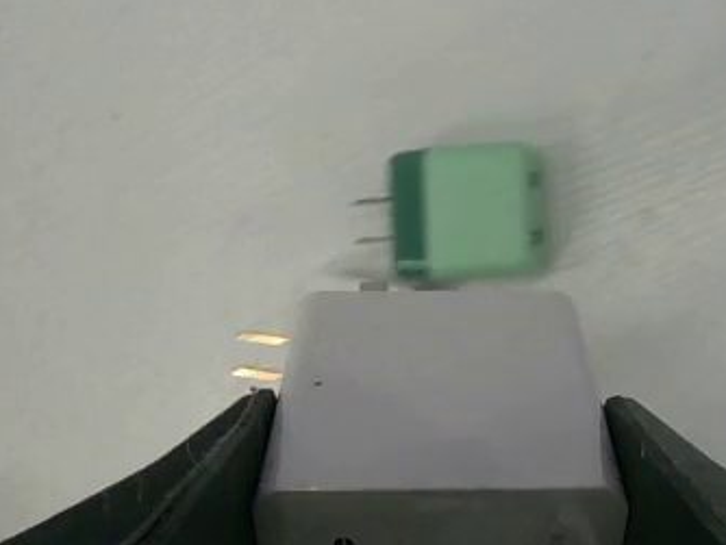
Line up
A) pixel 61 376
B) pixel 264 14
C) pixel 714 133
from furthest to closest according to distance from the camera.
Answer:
pixel 61 376, pixel 264 14, pixel 714 133

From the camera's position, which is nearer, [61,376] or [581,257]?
[581,257]

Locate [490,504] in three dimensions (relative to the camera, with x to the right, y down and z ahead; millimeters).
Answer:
(17, 32, 114)

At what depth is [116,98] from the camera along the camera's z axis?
34.8 cm

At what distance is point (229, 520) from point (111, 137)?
26.3cm

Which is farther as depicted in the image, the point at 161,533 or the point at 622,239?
the point at 622,239

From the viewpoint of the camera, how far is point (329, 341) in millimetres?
146

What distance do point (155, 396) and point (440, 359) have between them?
0.221m

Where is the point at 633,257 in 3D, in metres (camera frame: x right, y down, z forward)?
(0.085, -0.005, 0.261)

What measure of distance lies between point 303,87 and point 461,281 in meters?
0.097

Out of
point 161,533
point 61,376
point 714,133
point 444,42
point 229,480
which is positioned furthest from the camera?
point 61,376

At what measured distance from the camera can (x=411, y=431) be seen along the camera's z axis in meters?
0.125

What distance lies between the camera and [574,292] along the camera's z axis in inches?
10.59

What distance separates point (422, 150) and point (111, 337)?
0.156m

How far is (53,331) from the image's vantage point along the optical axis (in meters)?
0.360

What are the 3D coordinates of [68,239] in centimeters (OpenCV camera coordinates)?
(-11.7, -1.3, 35.7)

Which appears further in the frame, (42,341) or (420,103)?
(42,341)

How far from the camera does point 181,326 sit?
13.11 inches

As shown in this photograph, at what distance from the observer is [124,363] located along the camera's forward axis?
34.4 cm

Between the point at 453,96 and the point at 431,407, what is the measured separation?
17.8 cm

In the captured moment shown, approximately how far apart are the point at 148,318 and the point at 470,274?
14.1cm

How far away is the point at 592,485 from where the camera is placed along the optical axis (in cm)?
11.3

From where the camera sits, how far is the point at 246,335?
320 mm
